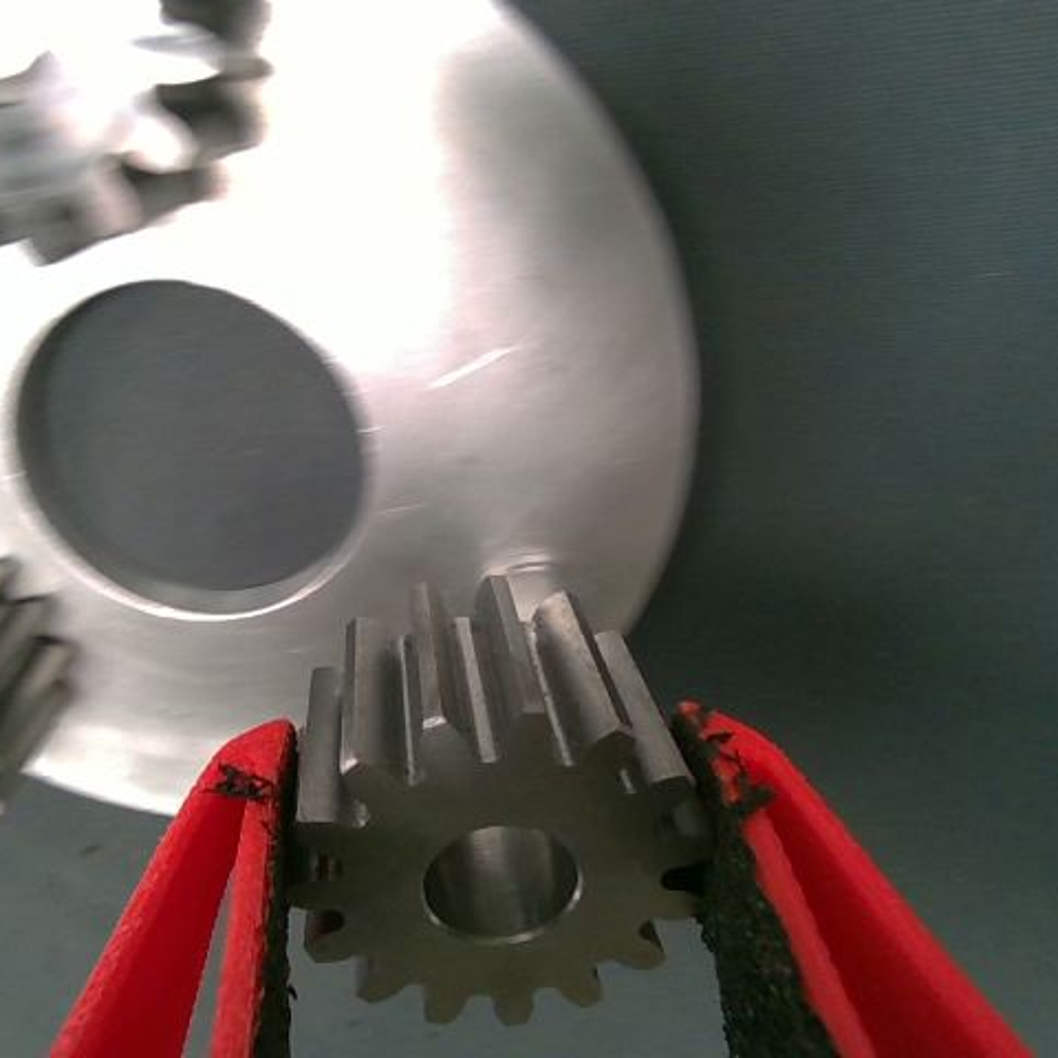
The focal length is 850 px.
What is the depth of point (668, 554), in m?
0.125
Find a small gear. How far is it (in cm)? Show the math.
Position in the image: (499, 814)
Opposite edges: (298, 800), (693, 800)
Size in pixels = 693 − 298 = 395 px
Actual size ≈ 3.8 cm
Depth = focal length × actual size ÷ size in pixels = 850 × 3.8 ÷ 395 = 8.2 cm
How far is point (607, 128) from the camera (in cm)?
10.2
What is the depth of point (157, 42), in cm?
8.8
